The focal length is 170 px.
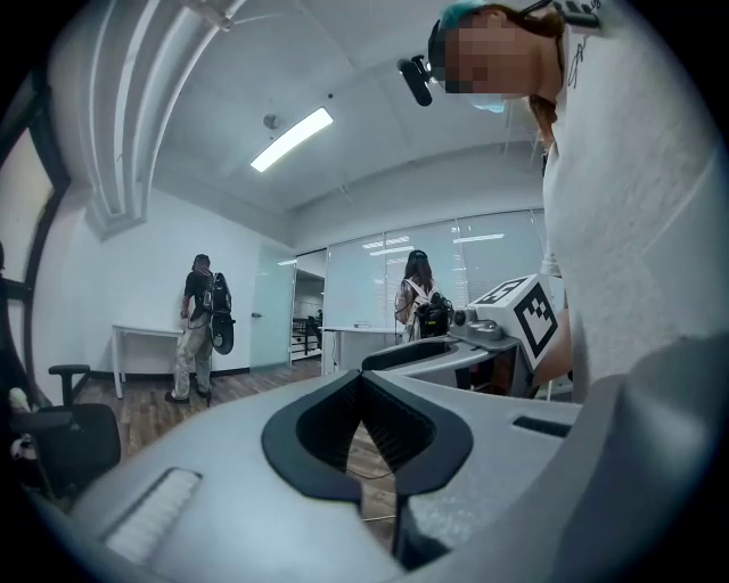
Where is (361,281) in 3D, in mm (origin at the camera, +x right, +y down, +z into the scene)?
(-33, -45, 2740)

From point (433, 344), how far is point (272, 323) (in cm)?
337.9

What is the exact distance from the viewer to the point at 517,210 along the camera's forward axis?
180.6 cm

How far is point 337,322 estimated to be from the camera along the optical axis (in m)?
2.802

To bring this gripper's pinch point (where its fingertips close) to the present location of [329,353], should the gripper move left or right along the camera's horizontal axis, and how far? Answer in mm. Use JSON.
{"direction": "left", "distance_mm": 574}

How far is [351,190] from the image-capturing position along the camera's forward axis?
313.4cm

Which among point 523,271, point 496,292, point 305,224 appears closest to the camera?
point 496,292

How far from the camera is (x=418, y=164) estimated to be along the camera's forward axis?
2.554 meters

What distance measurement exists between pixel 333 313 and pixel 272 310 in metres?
1.205

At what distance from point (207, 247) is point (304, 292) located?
2132 mm

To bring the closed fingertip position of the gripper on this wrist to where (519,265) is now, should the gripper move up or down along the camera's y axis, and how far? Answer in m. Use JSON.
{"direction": "up", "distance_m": 0.294}

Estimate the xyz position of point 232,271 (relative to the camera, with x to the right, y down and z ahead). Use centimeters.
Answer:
(-213.2, -21.2, 240.7)

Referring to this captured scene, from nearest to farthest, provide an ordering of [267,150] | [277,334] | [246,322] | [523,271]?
[267,150] < [523,271] < [246,322] < [277,334]

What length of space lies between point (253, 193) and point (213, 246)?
4.436 ft

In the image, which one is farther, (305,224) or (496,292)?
(305,224)

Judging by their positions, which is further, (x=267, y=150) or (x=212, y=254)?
(x=212, y=254)

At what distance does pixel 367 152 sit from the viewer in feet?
7.371

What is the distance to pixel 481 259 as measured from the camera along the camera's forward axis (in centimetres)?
198.9

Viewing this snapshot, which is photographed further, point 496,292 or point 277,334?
point 277,334

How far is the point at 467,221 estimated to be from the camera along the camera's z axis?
2135 millimetres

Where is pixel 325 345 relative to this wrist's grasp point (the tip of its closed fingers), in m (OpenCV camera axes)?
(-0.662, 0.986, 2.677)

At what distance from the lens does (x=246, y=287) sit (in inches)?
102.48

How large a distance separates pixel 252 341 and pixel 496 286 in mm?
3787

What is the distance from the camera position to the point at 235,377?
84.32 inches

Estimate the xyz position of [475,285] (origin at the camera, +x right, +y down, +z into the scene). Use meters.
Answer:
(1.431, 0.009, 1.974)

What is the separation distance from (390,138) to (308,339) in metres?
4.429

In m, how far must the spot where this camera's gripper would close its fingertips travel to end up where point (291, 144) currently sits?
2.260
